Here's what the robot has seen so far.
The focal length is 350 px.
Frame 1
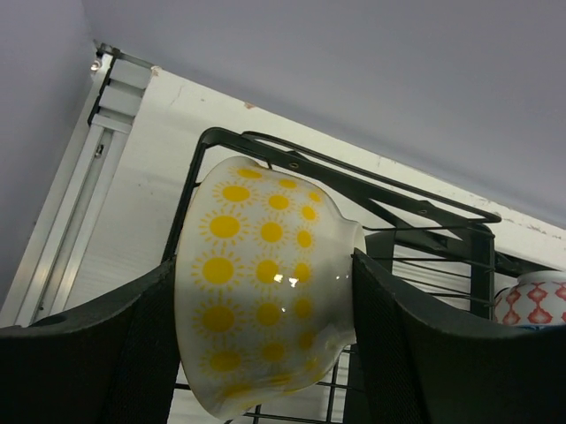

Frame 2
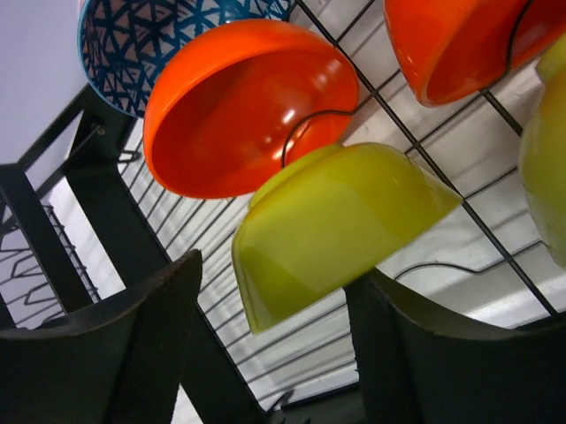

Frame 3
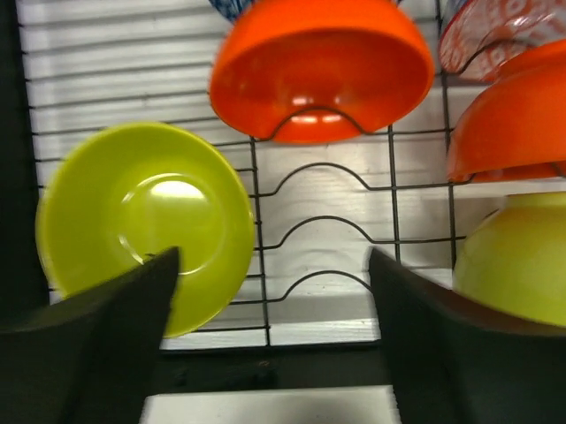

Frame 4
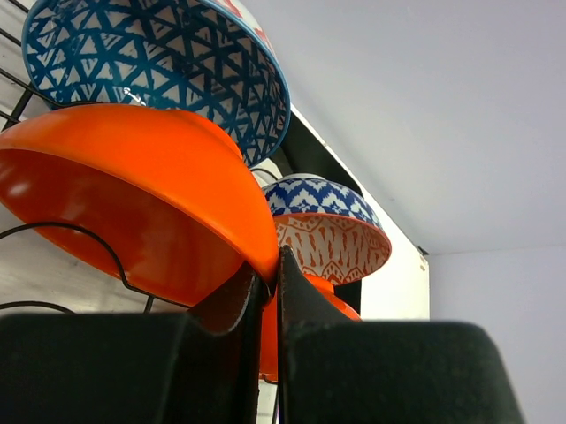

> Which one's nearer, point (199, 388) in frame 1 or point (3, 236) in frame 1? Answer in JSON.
{"result": "point (199, 388) in frame 1"}
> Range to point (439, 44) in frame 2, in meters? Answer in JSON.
{"result_m": 0.092}
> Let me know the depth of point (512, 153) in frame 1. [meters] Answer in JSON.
{"result_m": 0.352}
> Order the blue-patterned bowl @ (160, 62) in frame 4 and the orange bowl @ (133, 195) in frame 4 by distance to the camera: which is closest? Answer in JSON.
{"result": "orange bowl"}
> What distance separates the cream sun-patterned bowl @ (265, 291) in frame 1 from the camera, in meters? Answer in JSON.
{"result_m": 0.111}
